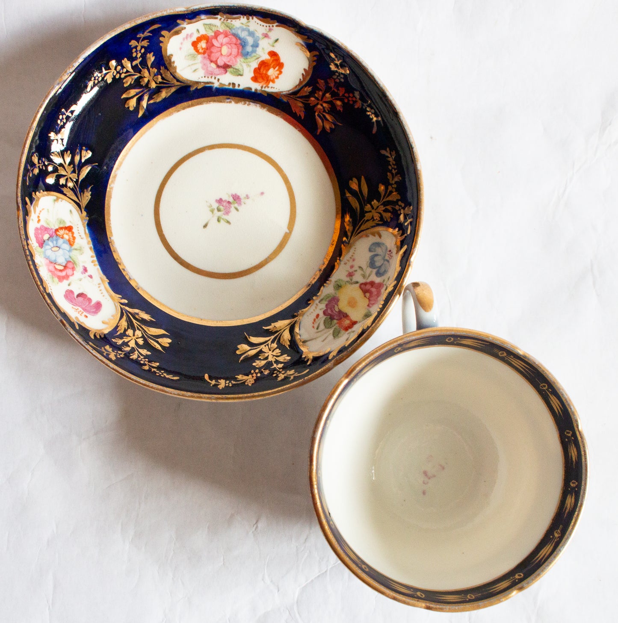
Input: Does the saucer at pixel column 220, row 202 fit in 2 inches of space side to side?
Output: No.
Input: What's the z-distance of the cup handle from the camera?
Output: 8.6 inches.
Input: Say how far the teacup at pixel column 447, row 465 is from the saucer at pixel column 220, row 202.
Output: 4.9 inches.
Input: need width of the cup handle
Output: 0.4 inches.
Input: Find the distance between the saucer at pixel column 220, row 202 and the camera.
Output: 10.0 inches.
Input: Can you tell whether the teacup at pixel column 447, row 465 is broader than 2.4 inches?
Output: Yes.
